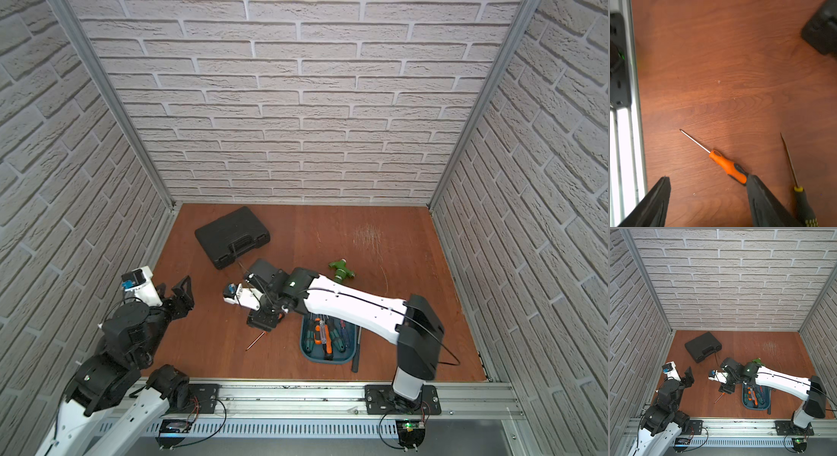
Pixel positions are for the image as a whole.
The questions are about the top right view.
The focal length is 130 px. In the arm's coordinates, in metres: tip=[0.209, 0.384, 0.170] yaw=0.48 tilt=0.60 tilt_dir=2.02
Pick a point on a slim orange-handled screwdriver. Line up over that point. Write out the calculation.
Slim orange-handled screwdriver: pixel (727, 167)
Where the gripper would land: (710, 152)
Offset right in the image ≈ 0.032 m
Offset up in the image ≈ -0.021 m
Image right, in the arm's axes = (cos(yaw), sin(yaw)) = (cos(0.48), sin(0.48)) = (0.887, 0.462)
Image up, in the arm's axes = (-sin(yaw), cos(yaw)) = (-0.462, 0.887)
Move = offset right × image right + offset up × image up = 0.032 × (0.887, 0.462) + (-0.021) × (-0.462, 0.887) = (0.038, -0.004) m
New position = tip + move = (0.209, 0.384) + (0.038, -0.004) = (0.247, 0.380) m
Length of the move = √(0.038² + (-0.004)²) = 0.038 m
Already lined up (within 0.02 m)? 0.038 ≥ 0.02, so no
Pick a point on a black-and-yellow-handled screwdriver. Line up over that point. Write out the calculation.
Black-and-yellow-handled screwdriver: pixel (803, 204)
Where the gripper would land: (710, 152)
Offset right in the image ≈ 0.166 m
Offset up in the image ≈ -0.081 m
Image right, in the arm's axes = (cos(yaw), sin(yaw)) = (cos(0.48), sin(0.48)) = (0.887, 0.462)
Image up, in the arm's axes = (-sin(yaw), cos(yaw)) = (-0.462, 0.887)
Move = offset right × image right + offset up × image up = 0.166 × (0.887, 0.462) + (-0.081) × (-0.462, 0.887) = (0.185, 0.005) m
New position = tip + move = (0.209, 0.384) + (0.185, 0.005) = (0.394, 0.389) m
Length of the move = √(0.185² + 0.005²) = 0.185 m
Already lined up (within 0.02 m)? 0.185 ≥ 0.02, so no
